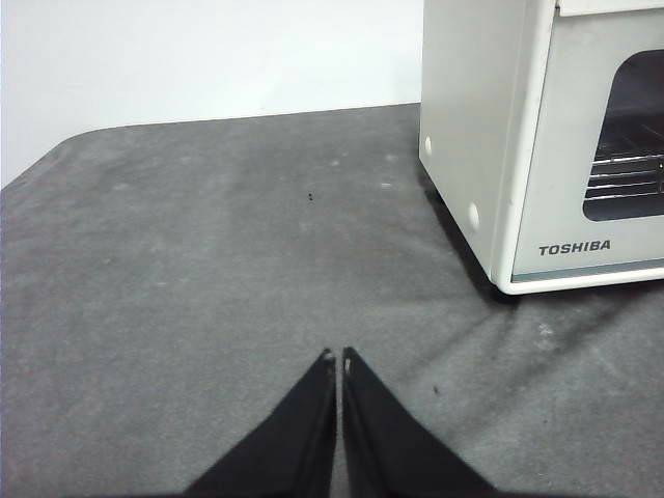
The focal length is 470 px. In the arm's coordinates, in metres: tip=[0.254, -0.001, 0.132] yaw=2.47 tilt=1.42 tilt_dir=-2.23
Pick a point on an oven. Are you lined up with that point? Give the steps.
Oven: at (540, 145)
Spot straight below the gripper: below the picture
Error right in the picture: about 0.098 m
Error up in the picture: about 0.121 m
Picture right, in the arm's axes = (cos(yaw), sin(yaw)) = (cos(2.47), sin(2.47)) = (-0.783, 0.622)
Picture up, in the arm's axes = (-sin(yaw), cos(yaw)) = (-0.622, -0.783)
Move = error right * picture right + error up * picture up = 0.098 * (-0.783, 0.622) + 0.121 * (-0.622, -0.783) = (-0.152, -0.034) m
Goal = tip + move = (0.254, -0.001) + (-0.152, -0.034) = (0.102, -0.035) m
Length of the move = sqrt((-0.152)^2 + (-0.034)^2) = 0.156 m
Lined up (within 0.02 m)? 0.156 >= 0.02, so no
